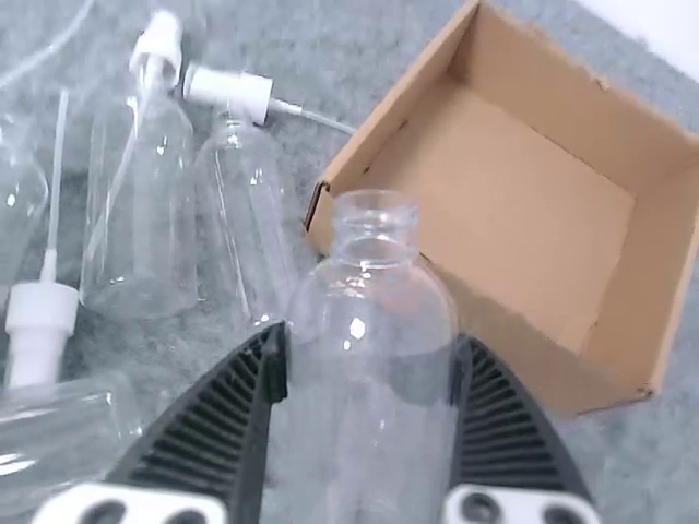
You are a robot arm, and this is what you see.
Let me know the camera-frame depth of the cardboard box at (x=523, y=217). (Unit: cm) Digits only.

29.6

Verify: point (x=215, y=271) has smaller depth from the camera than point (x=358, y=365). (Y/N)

N

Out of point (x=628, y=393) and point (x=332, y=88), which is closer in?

point (x=628, y=393)

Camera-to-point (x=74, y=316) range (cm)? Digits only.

20.1

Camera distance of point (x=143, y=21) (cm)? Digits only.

29.7

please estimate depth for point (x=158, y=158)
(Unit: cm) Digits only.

24.7

